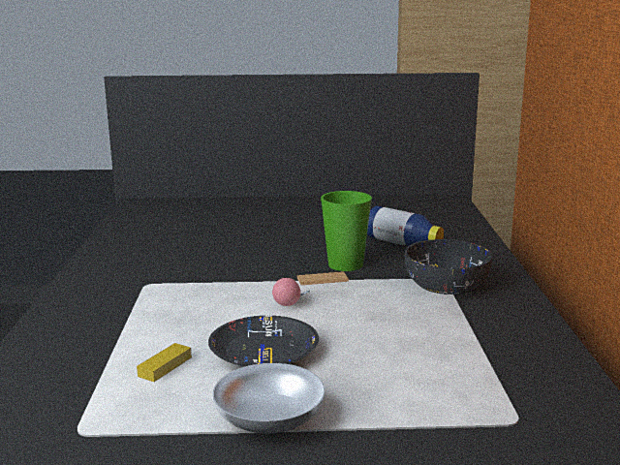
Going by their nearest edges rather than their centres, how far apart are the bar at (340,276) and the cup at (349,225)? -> About 17 millimetres.
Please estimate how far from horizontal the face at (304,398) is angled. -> About 32 degrees.
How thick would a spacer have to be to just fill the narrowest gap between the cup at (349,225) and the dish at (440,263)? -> About 74 millimetres.
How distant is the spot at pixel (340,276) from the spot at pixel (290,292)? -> About 138 millimetres.
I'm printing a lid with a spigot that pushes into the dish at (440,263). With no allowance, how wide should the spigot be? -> About 121 millimetres.
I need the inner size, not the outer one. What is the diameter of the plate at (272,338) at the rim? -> About 126 millimetres.
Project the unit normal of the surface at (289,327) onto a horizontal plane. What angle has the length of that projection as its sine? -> About 36 degrees.
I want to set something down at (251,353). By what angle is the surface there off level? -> About 0 degrees.
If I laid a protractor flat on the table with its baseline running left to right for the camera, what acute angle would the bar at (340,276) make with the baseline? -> About 11 degrees.
